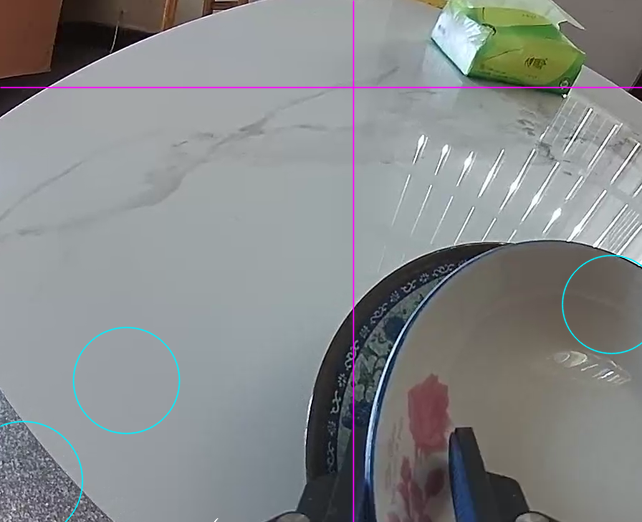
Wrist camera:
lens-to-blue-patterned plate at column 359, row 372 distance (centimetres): 14.6
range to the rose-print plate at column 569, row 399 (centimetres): 13.4
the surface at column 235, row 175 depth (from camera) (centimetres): 24.4
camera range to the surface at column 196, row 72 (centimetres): 32.3
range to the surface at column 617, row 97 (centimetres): 46.9
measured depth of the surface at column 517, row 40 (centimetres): 35.2
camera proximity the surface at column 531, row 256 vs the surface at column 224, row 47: surface at column 531, row 256
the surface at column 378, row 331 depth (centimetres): 15.7
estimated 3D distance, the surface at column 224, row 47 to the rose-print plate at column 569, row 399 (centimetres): 38.0
